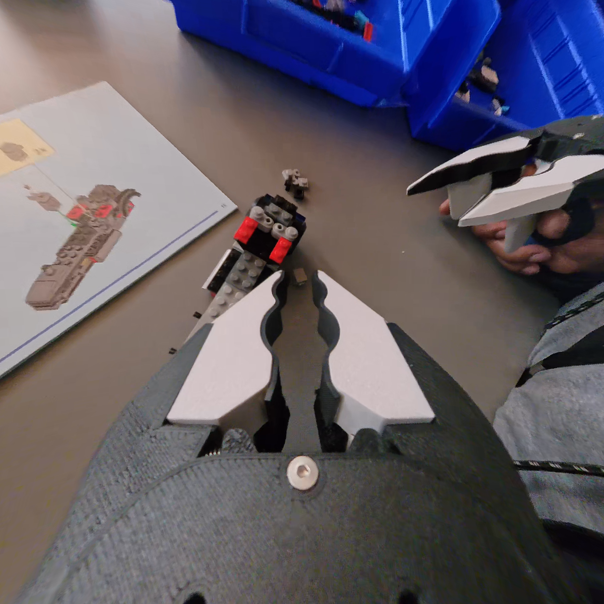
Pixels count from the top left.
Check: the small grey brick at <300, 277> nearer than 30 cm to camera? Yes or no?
Yes.
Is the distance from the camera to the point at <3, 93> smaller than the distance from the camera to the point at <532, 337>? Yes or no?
Yes.
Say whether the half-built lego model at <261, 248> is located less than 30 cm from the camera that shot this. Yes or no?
Yes.
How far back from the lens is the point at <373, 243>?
22.3 cm.
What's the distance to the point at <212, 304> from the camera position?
14.8 cm.
